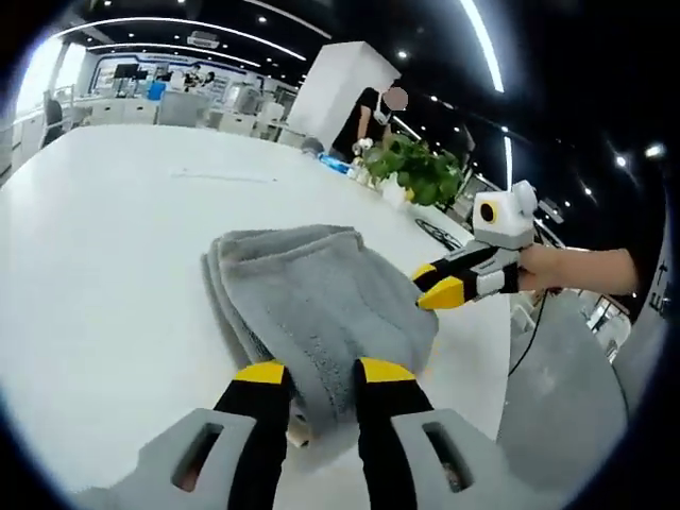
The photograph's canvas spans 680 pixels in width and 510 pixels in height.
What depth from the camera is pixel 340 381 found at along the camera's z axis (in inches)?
4.04

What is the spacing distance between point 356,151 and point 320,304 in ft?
5.111

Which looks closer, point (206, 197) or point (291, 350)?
point (291, 350)

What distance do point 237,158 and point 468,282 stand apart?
576 mm

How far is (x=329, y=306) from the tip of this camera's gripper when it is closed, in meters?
0.027

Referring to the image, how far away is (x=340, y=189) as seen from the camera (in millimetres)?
654

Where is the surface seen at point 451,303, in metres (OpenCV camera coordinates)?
(0.122, 0.046, 0.204)

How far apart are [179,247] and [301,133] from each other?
10.751 feet

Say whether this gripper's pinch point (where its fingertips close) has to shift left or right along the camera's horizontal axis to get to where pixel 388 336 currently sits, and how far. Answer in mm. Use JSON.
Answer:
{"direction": "right", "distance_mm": 41}

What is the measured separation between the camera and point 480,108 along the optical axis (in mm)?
2678

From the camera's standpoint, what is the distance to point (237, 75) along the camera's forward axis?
430.5 cm

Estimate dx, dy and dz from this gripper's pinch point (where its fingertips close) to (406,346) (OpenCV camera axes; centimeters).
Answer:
(5.4, 1.2, 1.8)

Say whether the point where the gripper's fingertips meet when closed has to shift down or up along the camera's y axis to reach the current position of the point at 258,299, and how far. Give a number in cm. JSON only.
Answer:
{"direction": "up", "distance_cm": 2.5}

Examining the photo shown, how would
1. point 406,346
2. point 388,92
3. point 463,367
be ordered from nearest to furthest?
point 406,346
point 463,367
point 388,92

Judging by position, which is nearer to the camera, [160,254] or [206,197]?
[160,254]

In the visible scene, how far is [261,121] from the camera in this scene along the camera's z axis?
236.9 centimetres

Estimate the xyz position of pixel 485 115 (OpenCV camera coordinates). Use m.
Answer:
(2.793, -2.605, 2.754)

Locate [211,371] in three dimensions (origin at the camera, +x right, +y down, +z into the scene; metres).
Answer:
(-0.077, 0.072, 0.115)

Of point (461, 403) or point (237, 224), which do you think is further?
point (237, 224)

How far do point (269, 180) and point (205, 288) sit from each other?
361 millimetres

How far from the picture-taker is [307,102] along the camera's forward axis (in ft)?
10.145

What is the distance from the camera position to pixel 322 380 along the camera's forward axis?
9.9 centimetres

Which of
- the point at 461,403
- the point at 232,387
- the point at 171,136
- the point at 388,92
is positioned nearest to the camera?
the point at 232,387

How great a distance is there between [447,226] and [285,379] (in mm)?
1250

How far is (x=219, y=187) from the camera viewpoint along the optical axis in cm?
33.4

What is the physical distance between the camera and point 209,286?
0.171 metres

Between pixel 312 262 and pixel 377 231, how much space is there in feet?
1.106
